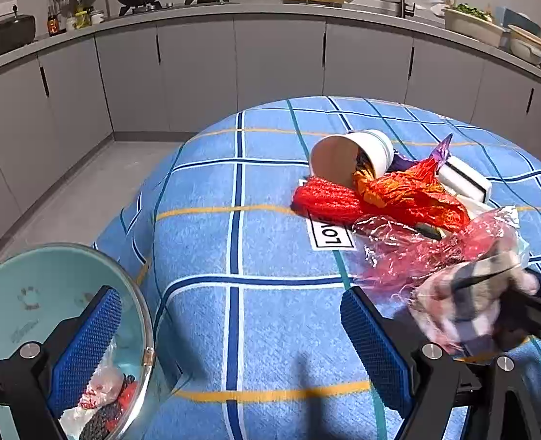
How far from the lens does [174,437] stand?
0.139 meters

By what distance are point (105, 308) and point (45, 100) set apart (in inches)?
56.79

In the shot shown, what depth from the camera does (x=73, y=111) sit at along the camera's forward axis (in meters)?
1.213

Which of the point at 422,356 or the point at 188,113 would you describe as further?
the point at 188,113

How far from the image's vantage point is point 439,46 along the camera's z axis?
1.074 m

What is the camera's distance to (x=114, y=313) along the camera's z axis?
9.8 centimetres

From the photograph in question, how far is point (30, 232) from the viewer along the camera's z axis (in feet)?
3.346

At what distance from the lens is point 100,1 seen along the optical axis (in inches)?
57.98

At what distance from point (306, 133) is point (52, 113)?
1327 millimetres

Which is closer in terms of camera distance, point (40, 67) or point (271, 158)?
point (271, 158)

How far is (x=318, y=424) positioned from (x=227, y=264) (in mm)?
123

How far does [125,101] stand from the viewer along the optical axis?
1.479m

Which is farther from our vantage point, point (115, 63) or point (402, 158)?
point (115, 63)

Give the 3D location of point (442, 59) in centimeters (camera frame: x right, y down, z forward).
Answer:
(86.1, -74.6, 111.3)

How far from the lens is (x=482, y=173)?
0.352 meters

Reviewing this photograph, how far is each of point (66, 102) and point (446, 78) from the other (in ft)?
6.235

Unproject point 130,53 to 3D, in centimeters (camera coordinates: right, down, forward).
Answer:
(-71.9, -89.0, 127.8)

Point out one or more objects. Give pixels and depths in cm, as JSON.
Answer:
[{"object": "tabletop", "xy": [244, 327], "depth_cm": 16.5}]
